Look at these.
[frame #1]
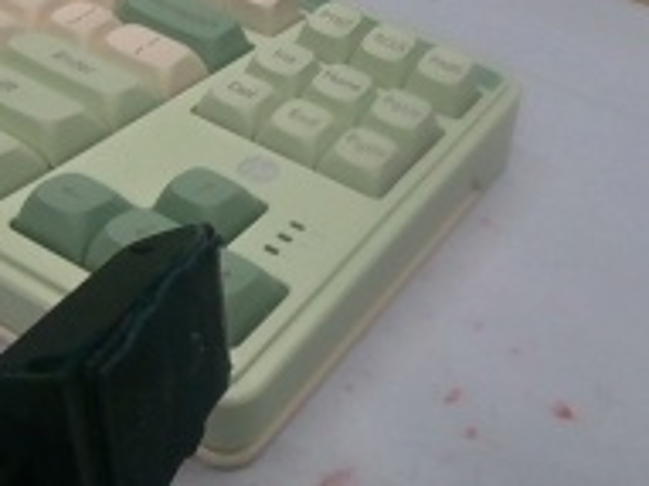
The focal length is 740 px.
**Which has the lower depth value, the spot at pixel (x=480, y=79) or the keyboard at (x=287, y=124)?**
The keyboard at (x=287, y=124)

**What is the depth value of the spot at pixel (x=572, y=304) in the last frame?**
20.3cm

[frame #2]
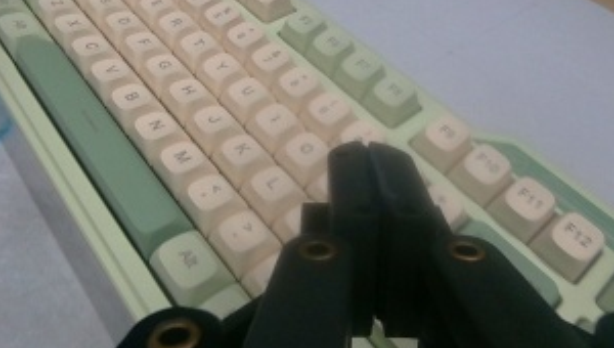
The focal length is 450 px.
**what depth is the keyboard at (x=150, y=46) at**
19.5cm

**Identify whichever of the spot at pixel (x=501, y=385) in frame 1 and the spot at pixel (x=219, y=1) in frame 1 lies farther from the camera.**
The spot at pixel (x=219, y=1) in frame 1

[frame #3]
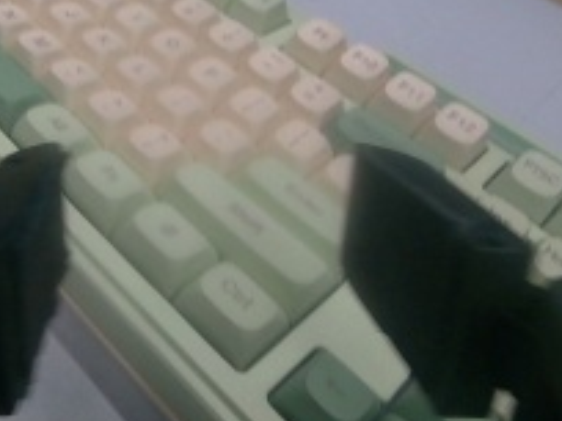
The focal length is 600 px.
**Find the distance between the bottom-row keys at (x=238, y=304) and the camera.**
14.1cm

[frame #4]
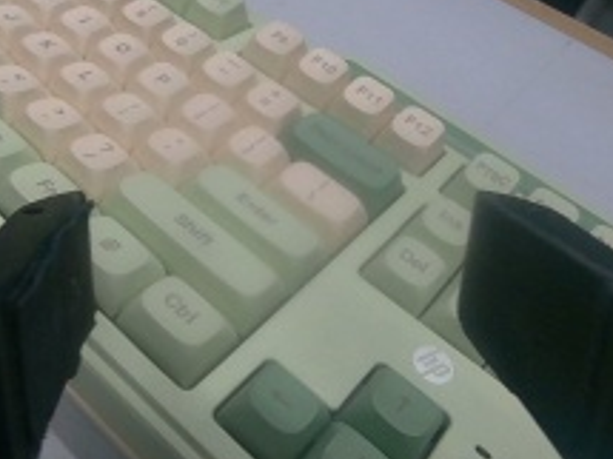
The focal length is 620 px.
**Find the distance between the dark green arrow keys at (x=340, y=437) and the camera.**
12.8cm

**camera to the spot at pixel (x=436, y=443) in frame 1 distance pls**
16.2cm

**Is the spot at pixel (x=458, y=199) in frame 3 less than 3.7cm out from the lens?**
No

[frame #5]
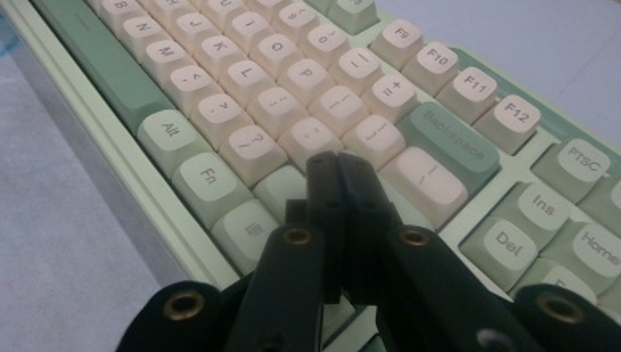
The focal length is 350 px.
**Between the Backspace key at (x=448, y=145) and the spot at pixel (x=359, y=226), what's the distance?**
6.4cm

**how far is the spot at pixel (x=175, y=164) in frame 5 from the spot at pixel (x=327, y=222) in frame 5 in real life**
6.2cm

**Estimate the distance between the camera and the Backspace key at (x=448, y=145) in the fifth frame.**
12.2cm

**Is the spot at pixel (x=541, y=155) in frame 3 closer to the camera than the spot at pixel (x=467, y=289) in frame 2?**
No

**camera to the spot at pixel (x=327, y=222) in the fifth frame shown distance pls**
7.7cm

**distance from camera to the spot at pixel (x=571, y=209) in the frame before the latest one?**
19.1cm

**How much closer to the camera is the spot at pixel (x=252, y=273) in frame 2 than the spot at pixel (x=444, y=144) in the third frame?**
6.4cm

